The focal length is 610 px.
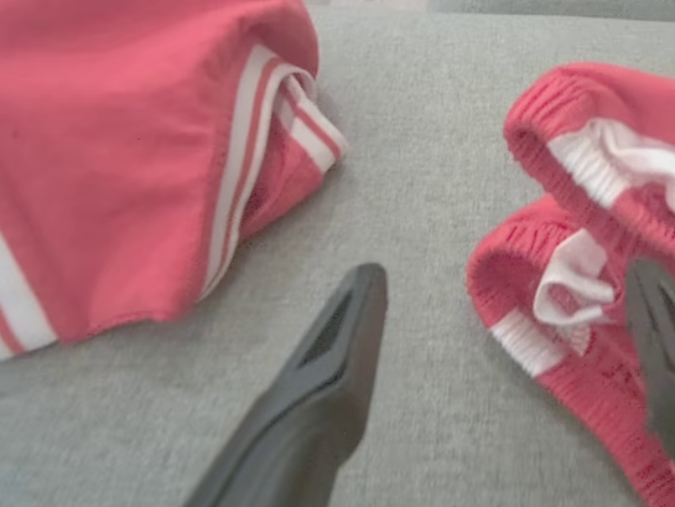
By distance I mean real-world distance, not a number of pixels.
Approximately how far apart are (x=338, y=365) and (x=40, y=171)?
132mm

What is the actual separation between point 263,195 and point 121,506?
0.328ft

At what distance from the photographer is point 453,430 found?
165 mm

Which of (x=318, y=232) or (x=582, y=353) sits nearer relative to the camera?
(x=582, y=353)

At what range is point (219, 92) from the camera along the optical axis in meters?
0.197

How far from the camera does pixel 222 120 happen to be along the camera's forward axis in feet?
0.641

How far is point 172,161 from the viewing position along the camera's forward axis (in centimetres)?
18.8

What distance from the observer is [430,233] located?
0.711ft

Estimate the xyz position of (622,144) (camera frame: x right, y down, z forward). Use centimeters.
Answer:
(6.6, -2.6, 13.1)

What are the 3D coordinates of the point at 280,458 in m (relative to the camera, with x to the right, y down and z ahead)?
(-0.006, 0.023, 0.075)

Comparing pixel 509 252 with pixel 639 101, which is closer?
pixel 639 101

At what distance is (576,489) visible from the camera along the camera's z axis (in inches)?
5.82

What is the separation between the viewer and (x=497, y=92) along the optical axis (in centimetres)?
28.3

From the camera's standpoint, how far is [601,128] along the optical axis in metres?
0.132

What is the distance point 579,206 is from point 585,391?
5.6 centimetres

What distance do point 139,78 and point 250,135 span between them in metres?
0.034

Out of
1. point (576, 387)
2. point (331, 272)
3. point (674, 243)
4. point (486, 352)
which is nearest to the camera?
point (674, 243)

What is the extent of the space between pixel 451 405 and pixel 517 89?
0.576ft

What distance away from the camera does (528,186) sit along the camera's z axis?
0.228 meters

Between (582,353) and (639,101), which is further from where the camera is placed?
(582,353)

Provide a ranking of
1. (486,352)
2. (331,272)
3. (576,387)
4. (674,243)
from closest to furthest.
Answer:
(674,243) → (576,387) → (486,352) → (331,272)

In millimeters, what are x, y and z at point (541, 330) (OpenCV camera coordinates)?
(59, 23, 171)
